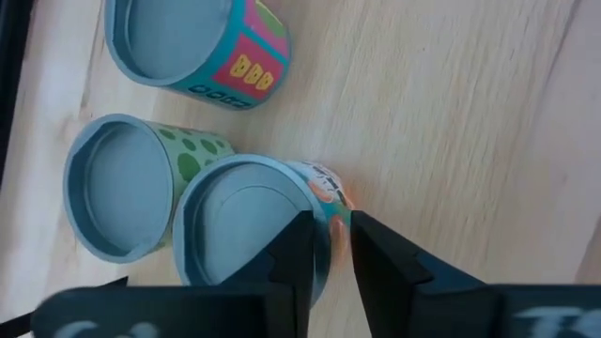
The distance from the camera to point x=281, y=125 is 16.8 centimetres.
Measured in 3D, the distance from point x=130, y=130 to point x=321, y=183 is 8.9 centimetres.
In the real scene, point x=117, y=92 and point x=29, y=158 are separated by 13.5 centimetres, point to point.
The camera's distance to point x=130, y=130 comes out to 13.4 centimetres.
Subtracting the depth of point x=321, y=183 from that of point x=29, y=158 gives 19.4 centimetres.
The 3D distance between point x=136, y=52 and point x=38, y=30 comes to 27.0 centimetres.
In this image, the depth of point x=38, y=30 is roughly 30.1 centimetres.
